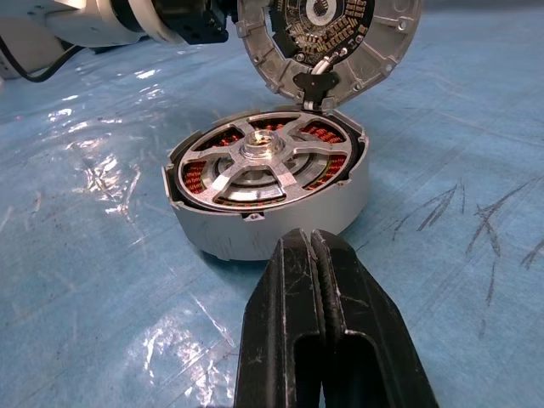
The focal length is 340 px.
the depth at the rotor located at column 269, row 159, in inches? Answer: approx. 5.7 inches
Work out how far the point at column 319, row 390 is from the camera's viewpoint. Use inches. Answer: approx. 2.5 inches
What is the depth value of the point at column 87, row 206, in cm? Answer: approx. 21.2 centimeters
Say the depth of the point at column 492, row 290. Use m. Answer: approx. 0.115 meters
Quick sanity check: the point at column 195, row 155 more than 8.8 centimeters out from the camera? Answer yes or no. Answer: yes
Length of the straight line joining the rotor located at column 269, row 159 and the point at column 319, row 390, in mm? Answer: approx. 97 millimeters
